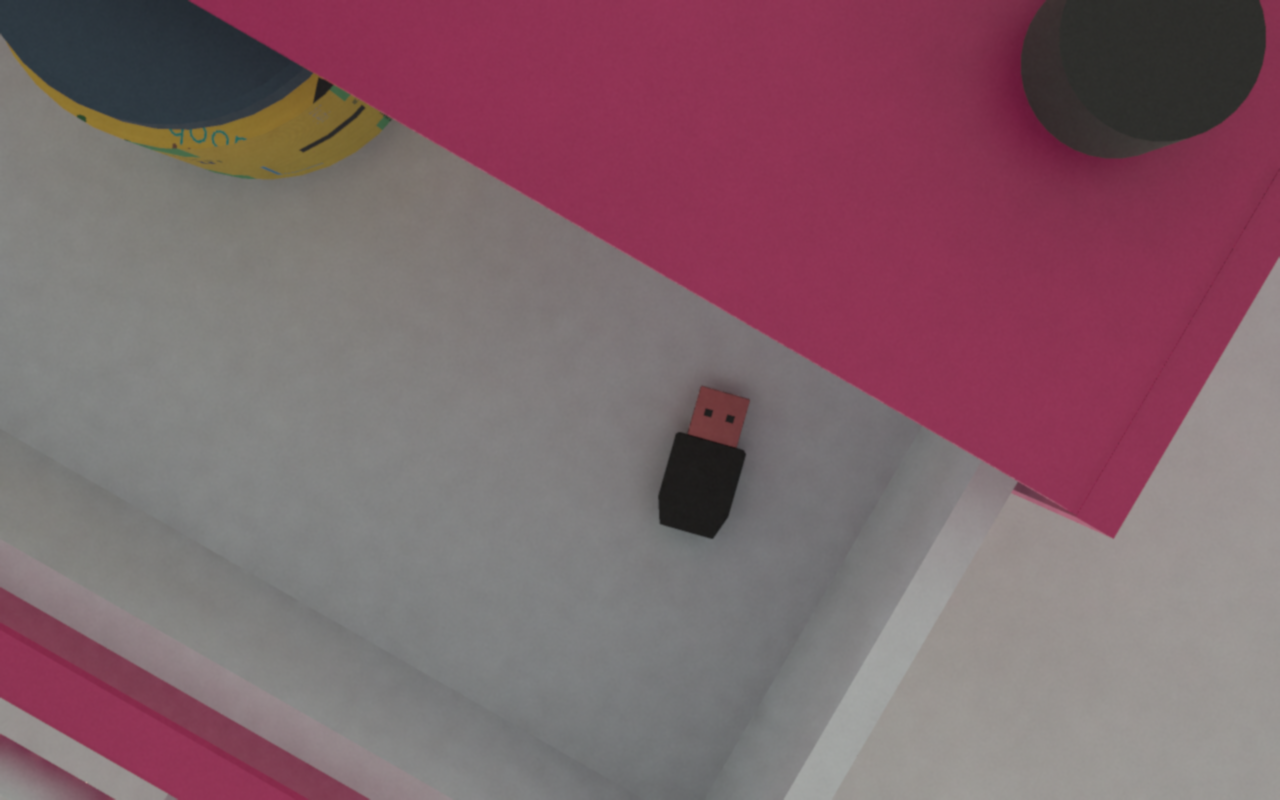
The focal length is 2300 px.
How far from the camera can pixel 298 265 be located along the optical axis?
543 millimetres

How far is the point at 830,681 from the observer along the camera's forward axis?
18.38 inches

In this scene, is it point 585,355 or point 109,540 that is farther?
point 585,355

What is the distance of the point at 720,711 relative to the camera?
546 mm

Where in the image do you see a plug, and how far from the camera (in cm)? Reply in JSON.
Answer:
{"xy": [704, 465], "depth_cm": 53.6}

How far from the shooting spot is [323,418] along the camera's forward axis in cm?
54.4

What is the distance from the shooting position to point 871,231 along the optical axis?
40.5 centimetres

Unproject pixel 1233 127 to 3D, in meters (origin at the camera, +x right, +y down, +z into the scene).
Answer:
(0.104, -0.048, 0.404)

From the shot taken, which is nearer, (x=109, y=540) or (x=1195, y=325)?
(x=1195, y=325)

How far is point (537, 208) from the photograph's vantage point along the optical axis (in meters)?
0.54

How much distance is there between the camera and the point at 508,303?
1.782 feet

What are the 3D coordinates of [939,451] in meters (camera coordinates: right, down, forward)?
(0.065, 0.011, 0.497)

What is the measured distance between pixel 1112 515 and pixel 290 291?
220 mm

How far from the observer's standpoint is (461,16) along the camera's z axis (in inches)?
15.90

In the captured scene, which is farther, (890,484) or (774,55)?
(890,484)

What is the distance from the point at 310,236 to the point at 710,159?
0.541 feet

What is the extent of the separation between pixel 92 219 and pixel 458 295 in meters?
0.09

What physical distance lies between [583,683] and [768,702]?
45 millimetres
